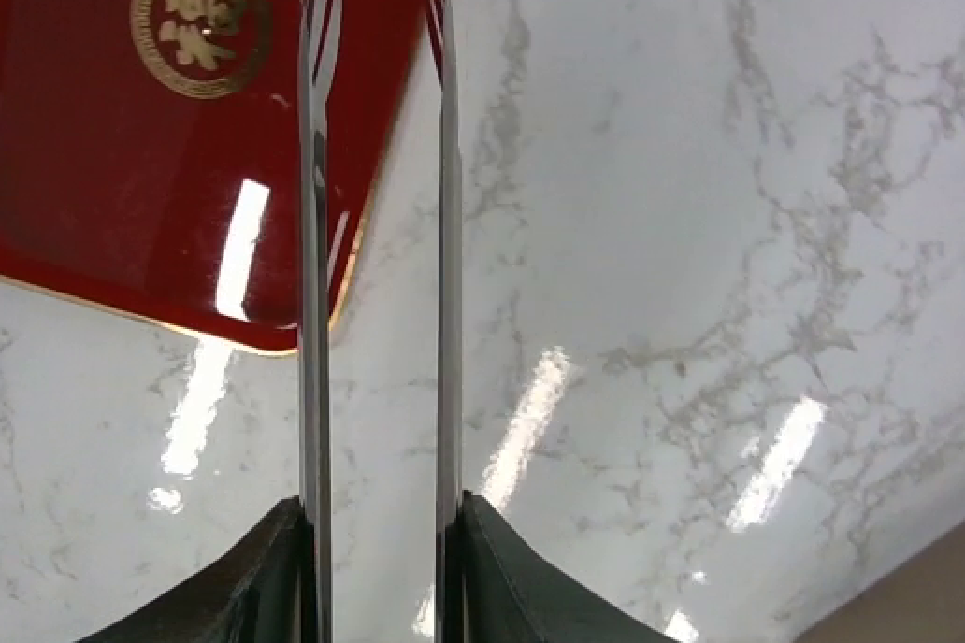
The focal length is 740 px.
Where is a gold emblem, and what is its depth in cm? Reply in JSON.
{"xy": [201, 23], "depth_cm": 29.2}
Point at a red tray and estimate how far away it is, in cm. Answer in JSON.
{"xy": [126, 148], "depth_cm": 30.5}
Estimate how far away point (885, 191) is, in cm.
32.2
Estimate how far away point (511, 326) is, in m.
0.335
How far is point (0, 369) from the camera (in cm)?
33.5
